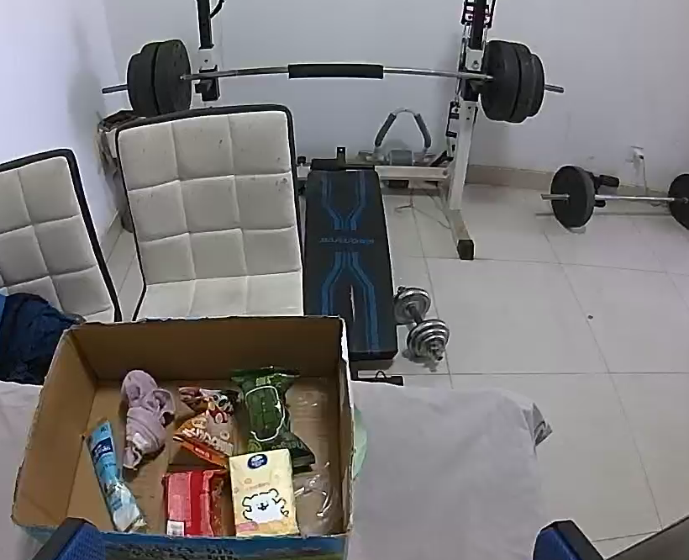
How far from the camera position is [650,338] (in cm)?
168.8

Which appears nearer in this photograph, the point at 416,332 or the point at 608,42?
the point at 416,332

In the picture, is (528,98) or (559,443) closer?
(559,443)

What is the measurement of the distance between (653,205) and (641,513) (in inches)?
72.31

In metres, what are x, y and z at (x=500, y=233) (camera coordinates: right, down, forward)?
(0.653, -0.210, 2.117)

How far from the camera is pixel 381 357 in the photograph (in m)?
1.503

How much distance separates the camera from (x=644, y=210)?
2.383m

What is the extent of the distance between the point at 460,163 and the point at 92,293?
149.8 centimetres

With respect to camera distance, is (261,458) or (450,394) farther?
(450,394)

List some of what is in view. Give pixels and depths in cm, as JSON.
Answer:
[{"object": "green wipes pack", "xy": [267, 406], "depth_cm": 53.9}, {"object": "open cardboard box", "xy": [53, 410], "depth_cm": 49.5}, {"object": "blue tube", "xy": [113, 475], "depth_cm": 49.6}, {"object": "yellow tissue pack", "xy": [265, 492], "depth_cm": 46.7}, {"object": "orange snack bag", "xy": [206, 431], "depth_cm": 53.0}, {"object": "pinkish-grey rolled sock", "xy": [145, 423], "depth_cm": 53.0}]

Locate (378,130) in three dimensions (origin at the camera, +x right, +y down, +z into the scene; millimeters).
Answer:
(149, -647, 2173)

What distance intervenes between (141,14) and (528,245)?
186.2cm

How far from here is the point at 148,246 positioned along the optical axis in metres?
1.165

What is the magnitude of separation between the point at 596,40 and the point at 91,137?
6.989ft

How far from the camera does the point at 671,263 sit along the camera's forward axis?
205.4cm

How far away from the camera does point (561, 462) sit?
1.305m

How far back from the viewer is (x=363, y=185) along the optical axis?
1965 millimetres

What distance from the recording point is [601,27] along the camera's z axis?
1.865 metres
